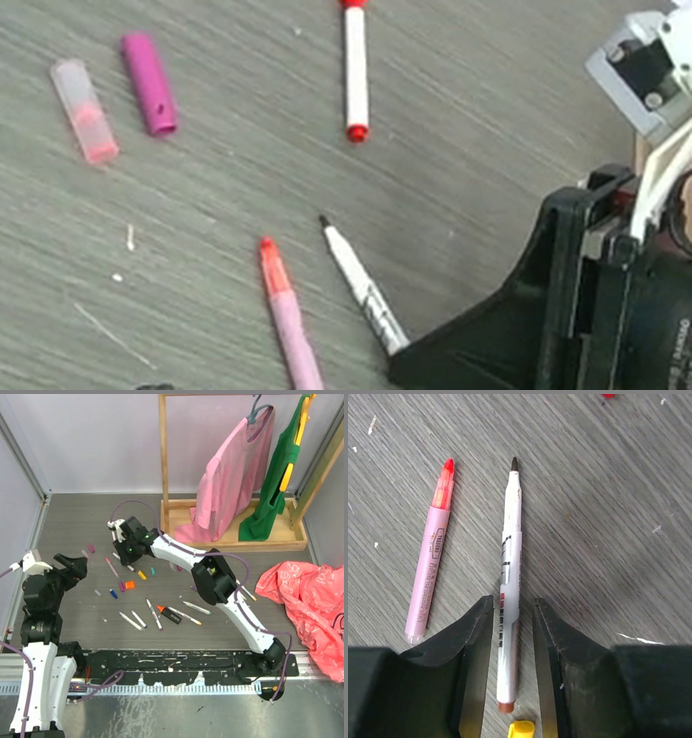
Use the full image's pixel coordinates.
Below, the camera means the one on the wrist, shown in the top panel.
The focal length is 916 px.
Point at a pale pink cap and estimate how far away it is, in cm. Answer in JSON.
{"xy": [87, 113], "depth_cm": 34.4}
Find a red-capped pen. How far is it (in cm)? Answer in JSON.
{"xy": [357, 46], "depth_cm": 44.2}
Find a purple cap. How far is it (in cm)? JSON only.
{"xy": [152, 83], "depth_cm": 36.4}
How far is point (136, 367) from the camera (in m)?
0.332
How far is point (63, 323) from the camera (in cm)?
32.1
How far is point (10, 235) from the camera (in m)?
0.320
